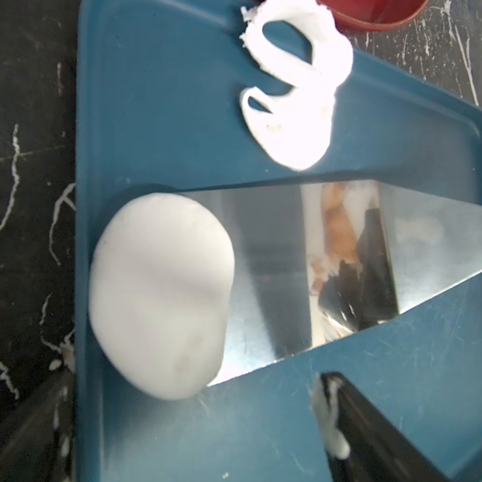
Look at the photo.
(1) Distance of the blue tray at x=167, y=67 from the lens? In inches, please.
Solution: 5.3 in.
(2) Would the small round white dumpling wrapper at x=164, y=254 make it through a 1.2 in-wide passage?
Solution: No.
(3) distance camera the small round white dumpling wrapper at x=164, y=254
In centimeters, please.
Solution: 11.6 cm.
